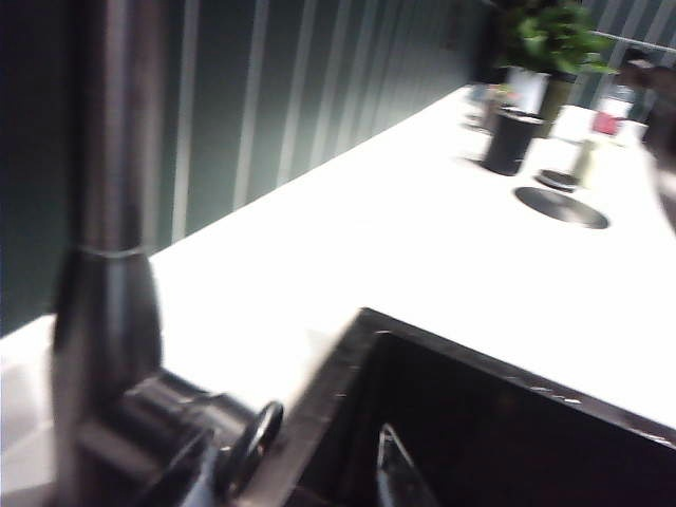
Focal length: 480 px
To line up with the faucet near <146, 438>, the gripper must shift left.
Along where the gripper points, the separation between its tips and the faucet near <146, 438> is 0.048 m.
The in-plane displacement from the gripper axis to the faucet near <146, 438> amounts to 0.059 m to the left and 0.055 m down.
